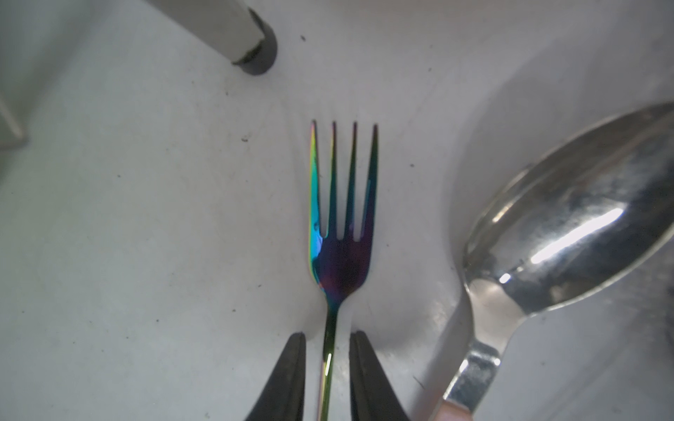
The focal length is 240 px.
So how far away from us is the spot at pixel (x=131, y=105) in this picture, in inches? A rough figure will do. 4 inches
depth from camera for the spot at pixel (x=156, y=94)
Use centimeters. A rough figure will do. 10 centimeters
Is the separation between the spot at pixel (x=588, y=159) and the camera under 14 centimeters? yes
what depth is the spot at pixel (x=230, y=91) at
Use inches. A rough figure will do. 4 inches
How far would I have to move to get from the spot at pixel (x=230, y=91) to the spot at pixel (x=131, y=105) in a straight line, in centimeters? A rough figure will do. 5 centimeters
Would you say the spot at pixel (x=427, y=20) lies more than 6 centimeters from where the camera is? yes
